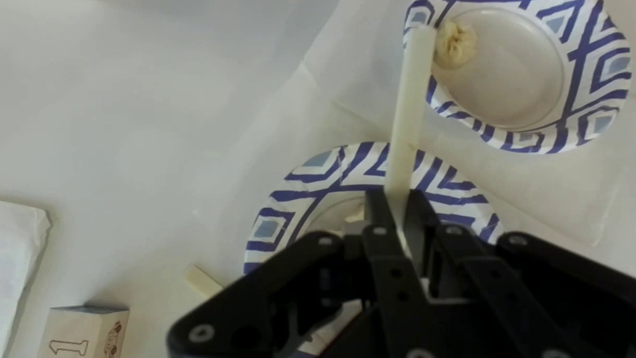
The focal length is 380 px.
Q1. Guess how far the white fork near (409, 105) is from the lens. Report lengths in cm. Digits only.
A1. 15.2

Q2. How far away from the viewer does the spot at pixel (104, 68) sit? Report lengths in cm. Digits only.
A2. 27.6

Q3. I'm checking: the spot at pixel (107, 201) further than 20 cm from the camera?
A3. Yes.

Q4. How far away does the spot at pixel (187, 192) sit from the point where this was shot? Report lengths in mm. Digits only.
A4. 255

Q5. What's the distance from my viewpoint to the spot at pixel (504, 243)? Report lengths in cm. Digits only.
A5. 11.9

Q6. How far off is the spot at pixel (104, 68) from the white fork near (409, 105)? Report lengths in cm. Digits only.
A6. 23.2

